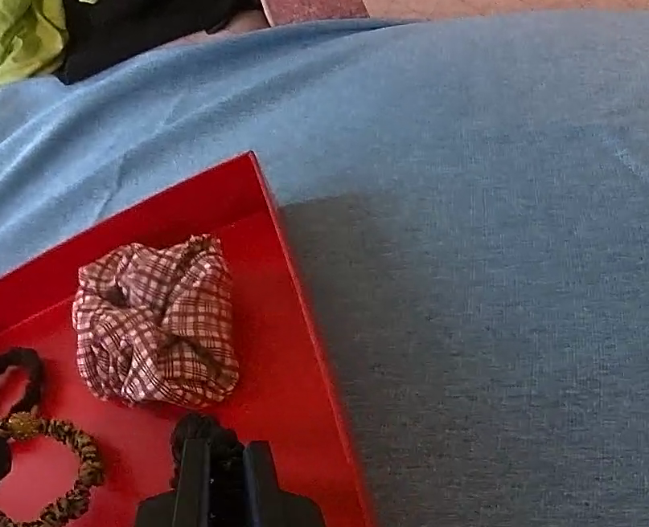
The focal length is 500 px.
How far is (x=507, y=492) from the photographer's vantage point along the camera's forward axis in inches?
5.11

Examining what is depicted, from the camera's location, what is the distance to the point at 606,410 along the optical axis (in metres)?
0.135

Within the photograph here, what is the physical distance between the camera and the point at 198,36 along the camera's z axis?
18.10 inches

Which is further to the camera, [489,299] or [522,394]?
[489,299]

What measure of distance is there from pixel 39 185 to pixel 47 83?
0.600 feet

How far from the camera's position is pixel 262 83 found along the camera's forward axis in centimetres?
34.3

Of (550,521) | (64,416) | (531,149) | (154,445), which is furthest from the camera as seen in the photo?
(531,149)

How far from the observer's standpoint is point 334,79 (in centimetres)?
32.5

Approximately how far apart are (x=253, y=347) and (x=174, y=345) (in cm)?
3.3

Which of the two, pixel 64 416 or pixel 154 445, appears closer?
pixel 154 445

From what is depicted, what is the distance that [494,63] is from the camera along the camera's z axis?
28.3 centimetres

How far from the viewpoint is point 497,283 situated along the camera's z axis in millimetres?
180

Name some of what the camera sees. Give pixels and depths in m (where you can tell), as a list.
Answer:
- red tray (310, 327)
- black braided hair tie (5, 383)
- leopard-print scrunchie (65, 480): 0.168 m
- bead (218, 496)
- red-and-white checked scrunchie (158, 327): 0.168 m

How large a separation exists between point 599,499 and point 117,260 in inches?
8.36

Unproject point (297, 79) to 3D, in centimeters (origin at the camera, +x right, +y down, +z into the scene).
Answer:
(-1.4, -13.2, 33.9)

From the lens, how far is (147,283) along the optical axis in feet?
0.610

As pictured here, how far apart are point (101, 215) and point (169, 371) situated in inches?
7.04

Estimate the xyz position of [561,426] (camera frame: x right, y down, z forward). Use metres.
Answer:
(0.077, 0.047, 0.138)
